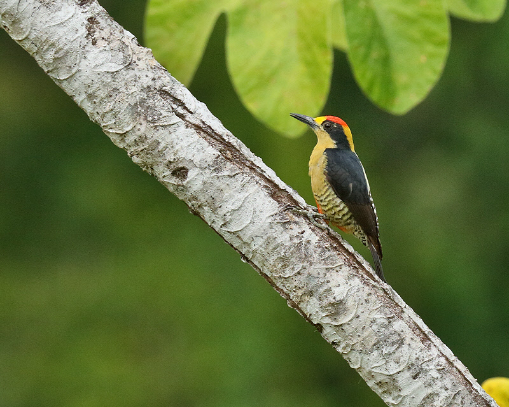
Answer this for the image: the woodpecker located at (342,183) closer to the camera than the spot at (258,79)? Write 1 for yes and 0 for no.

0

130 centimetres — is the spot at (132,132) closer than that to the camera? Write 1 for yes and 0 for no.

1

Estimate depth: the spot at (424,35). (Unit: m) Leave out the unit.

0.623

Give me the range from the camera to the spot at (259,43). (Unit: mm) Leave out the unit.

611

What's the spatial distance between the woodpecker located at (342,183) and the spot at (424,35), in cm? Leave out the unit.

18.6

